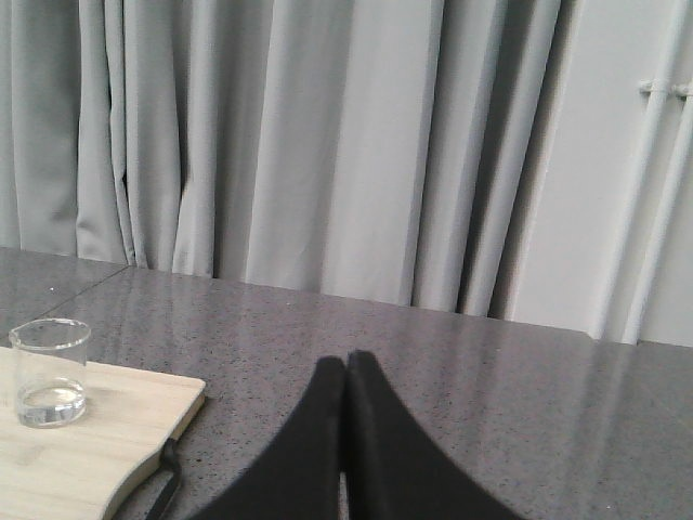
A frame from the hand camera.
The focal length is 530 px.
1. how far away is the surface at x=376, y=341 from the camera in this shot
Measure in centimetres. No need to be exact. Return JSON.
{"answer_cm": 64}
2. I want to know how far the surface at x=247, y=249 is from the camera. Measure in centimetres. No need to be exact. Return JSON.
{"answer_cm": 80}
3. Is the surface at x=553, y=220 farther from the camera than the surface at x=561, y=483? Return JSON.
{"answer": true}
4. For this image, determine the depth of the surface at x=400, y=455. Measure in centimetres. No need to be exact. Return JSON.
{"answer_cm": 8}
